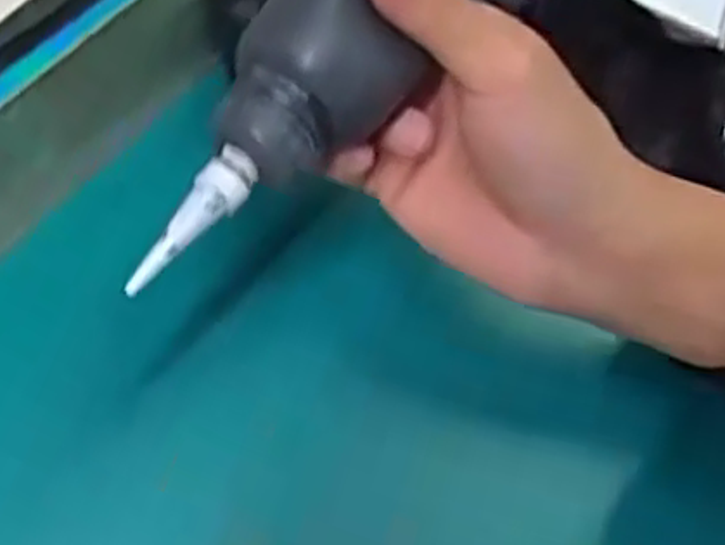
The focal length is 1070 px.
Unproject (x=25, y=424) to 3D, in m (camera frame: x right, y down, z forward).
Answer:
(-0.115, 0.052, 0.364)

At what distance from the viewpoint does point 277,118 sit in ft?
0.937

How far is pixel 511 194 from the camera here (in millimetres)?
315

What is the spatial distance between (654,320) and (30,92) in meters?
0.246

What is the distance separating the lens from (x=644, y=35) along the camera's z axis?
42.1 centimetres

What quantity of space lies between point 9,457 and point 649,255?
217 millimetres

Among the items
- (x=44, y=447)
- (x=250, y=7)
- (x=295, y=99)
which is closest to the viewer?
(x=295, y=99)

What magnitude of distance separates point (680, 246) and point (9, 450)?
0.225m

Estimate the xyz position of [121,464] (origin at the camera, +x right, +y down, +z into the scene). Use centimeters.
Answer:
(-8.3, 6.6, 37.0)

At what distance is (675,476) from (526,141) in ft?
0.450

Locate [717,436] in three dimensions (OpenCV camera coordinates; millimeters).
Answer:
(118, 54, 372)

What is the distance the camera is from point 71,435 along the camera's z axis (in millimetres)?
366

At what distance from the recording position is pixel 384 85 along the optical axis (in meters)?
0.296

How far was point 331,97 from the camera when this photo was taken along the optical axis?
11.44 inches

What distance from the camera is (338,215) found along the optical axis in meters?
0.367

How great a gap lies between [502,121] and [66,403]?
180mm

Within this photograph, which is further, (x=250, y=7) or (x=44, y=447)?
(x=250, y=7)

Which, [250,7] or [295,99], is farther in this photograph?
[250,7]

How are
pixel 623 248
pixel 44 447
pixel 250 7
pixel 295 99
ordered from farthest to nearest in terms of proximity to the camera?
pixel 250 7 > pixel 44 447 > pixel 623 248 > pixel 295 99

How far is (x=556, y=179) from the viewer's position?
312mm

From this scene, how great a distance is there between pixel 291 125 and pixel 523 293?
9.5 centimetres

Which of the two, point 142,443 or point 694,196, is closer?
point 694,196

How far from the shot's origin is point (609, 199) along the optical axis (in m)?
0.316
